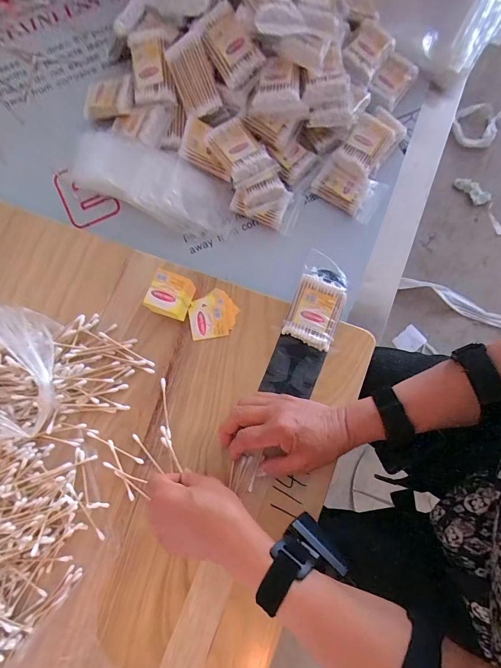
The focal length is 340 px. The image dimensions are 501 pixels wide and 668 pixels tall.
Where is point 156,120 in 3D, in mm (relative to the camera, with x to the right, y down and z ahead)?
(-120, -263, 535)

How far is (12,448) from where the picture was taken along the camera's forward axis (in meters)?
0.36

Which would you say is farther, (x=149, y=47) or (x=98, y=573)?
(x=149, y=47)

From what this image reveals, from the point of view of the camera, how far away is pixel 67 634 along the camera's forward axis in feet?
0.99

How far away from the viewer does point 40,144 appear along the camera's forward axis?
57.7 cm

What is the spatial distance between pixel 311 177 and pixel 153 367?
346mm

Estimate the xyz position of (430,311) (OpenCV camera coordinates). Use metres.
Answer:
(0.510, -0.043, 0.964)

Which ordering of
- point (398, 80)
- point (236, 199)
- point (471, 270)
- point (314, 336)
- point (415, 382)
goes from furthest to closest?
point (471, 270), point (398, 80), point (236, 199), point (314, 336), point (415, 382)

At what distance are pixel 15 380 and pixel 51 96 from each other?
17.12 inches

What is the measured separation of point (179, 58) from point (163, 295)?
314mm

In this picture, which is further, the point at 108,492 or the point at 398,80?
the point at 398,80

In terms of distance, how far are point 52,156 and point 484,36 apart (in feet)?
2.14

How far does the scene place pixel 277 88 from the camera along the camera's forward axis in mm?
510

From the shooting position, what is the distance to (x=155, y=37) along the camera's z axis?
1.775 feet

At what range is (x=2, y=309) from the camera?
397mm

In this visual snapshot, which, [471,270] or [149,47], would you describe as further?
[471,270]

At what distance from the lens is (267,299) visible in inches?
17.14

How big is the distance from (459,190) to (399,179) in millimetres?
694

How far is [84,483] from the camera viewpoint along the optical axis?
14.05 inches

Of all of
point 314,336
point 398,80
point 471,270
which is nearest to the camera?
point 314,336

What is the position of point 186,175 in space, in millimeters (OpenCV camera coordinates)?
(-83, -197, 528)

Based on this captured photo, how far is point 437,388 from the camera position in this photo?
30.0 cm

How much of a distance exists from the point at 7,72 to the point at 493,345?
74.6 cm
